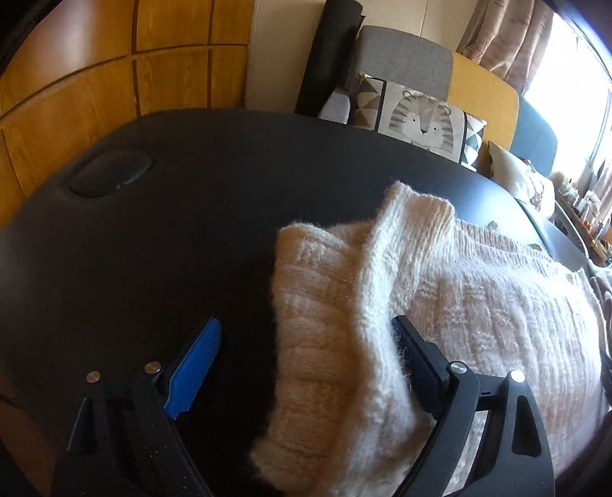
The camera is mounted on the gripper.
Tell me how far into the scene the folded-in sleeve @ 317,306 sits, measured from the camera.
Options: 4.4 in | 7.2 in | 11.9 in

4.4 in

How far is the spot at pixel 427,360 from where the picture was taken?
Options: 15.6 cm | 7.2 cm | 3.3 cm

7.2 cm

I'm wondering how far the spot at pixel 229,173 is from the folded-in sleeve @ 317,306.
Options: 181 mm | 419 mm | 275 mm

181 mm

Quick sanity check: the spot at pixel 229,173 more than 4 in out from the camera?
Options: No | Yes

Yes

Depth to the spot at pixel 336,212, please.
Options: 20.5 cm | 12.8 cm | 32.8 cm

20.5 cm

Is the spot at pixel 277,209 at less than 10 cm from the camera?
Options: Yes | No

No

